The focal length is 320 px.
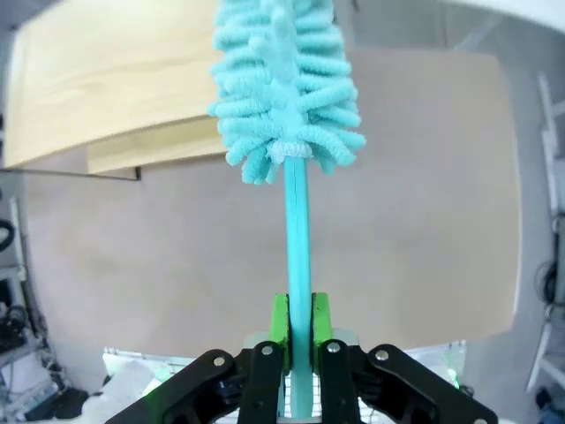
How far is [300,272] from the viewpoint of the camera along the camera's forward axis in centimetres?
12.5

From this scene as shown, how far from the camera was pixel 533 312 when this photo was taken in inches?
53.16

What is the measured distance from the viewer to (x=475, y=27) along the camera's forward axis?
1227mm

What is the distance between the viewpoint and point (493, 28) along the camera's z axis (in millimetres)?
1210

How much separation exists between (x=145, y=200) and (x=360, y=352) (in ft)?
2.01

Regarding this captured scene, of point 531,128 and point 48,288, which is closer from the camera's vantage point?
point 48,288

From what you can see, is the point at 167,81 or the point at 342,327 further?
the point at 342,327

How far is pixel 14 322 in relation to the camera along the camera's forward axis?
4.854 feet

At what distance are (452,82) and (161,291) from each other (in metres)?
0.74

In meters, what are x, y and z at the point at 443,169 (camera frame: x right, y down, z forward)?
(0.309, -0.096, 0.547)

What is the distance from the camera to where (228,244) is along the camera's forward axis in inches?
23.97

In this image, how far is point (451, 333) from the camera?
568mm

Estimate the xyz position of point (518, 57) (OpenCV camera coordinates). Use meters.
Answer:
(1.274, -0.867, 1.201)

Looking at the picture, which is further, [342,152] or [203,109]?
[203,109]

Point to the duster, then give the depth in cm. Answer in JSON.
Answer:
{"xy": [283, 88], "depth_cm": 12.1}

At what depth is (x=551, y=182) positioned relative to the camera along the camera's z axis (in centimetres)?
120.8

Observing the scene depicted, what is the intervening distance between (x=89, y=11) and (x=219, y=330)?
600 mm

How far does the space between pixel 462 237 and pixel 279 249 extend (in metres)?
0.36

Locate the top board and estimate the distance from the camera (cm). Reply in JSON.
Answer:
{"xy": [107, 79], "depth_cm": 25.4}
